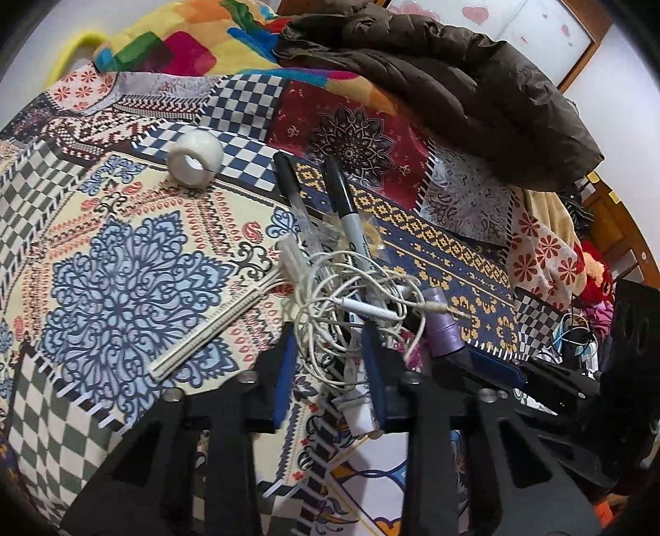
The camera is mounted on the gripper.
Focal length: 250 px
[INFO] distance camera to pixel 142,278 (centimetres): 11
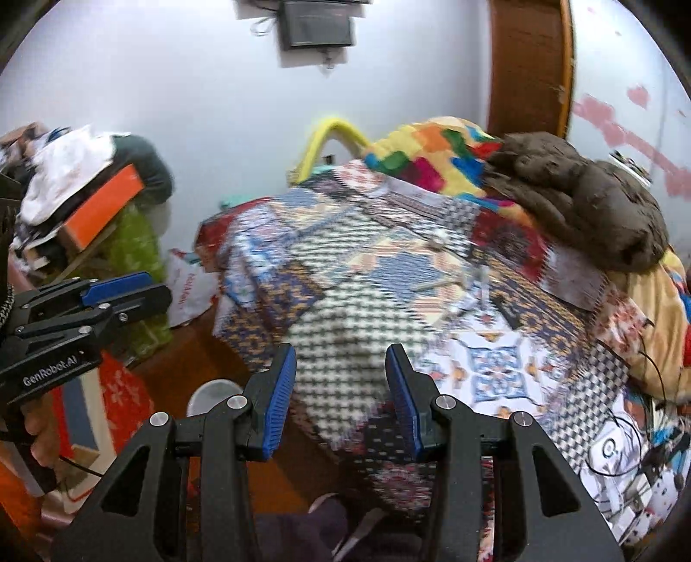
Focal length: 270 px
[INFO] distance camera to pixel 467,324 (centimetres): 38
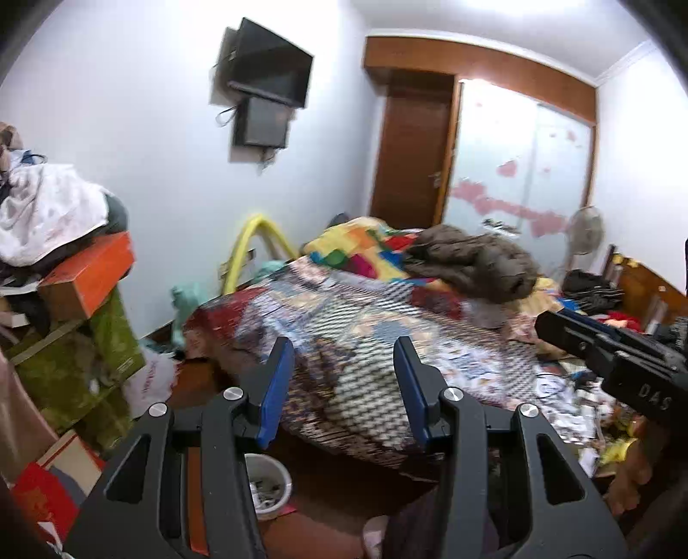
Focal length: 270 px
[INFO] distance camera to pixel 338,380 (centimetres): 58
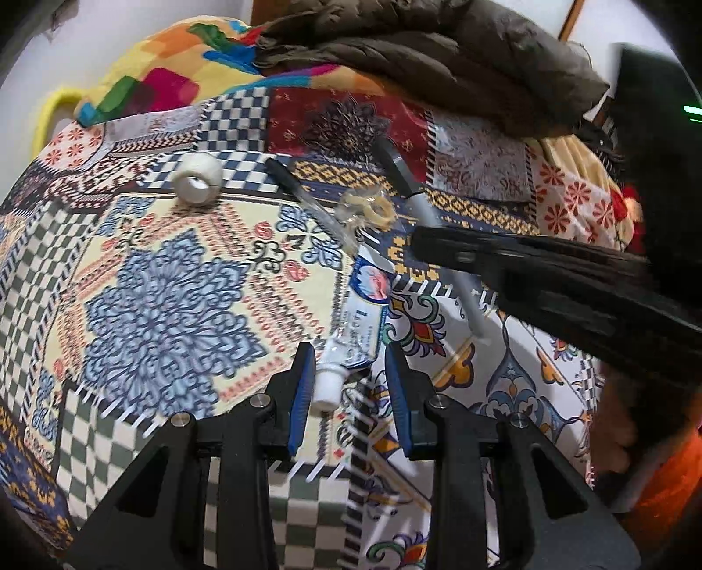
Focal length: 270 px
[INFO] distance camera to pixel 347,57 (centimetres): 25
